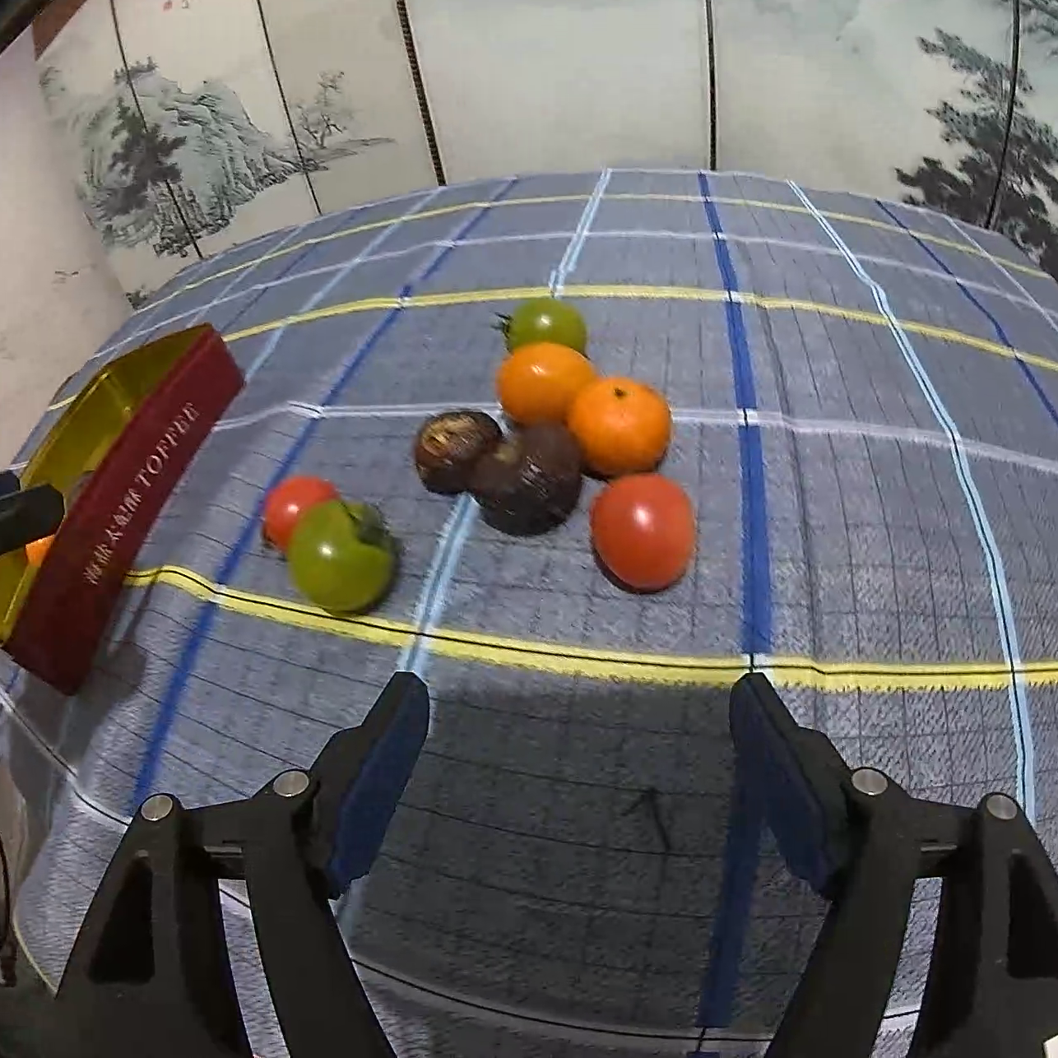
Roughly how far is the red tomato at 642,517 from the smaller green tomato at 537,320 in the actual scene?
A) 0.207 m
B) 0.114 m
B
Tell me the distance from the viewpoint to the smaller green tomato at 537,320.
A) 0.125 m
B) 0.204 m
B
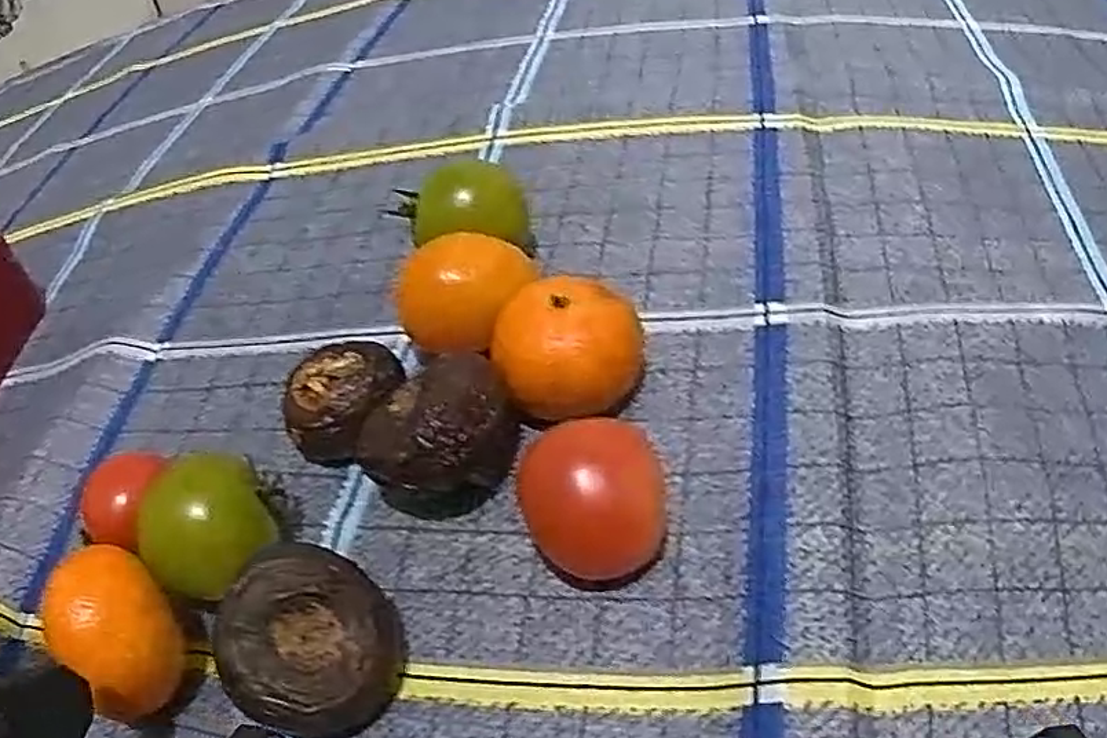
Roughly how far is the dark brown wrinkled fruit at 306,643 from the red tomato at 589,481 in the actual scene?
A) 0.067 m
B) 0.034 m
A
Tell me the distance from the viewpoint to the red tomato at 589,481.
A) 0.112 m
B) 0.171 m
B
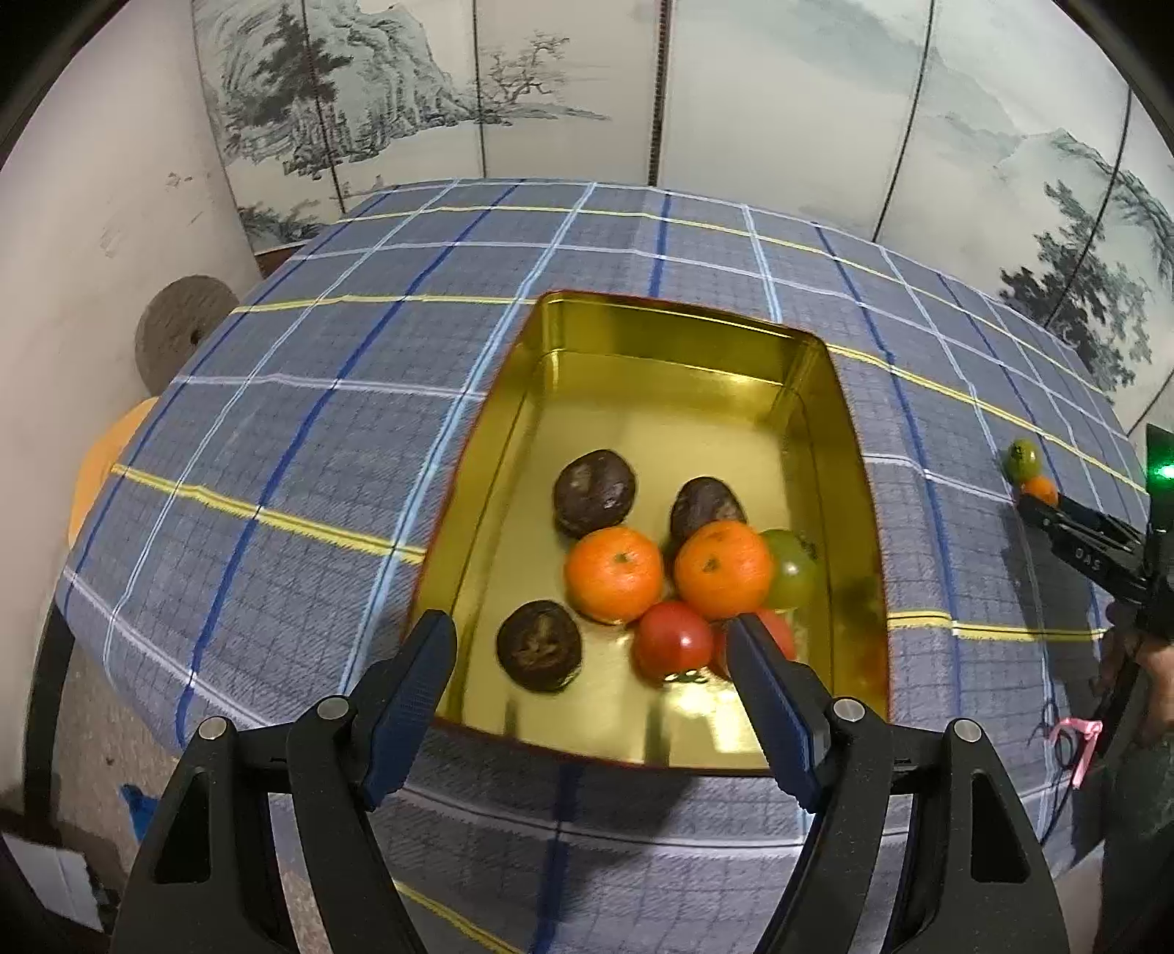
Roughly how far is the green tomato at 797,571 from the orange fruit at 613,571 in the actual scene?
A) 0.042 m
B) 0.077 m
B
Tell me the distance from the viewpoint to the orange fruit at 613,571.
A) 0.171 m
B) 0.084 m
A
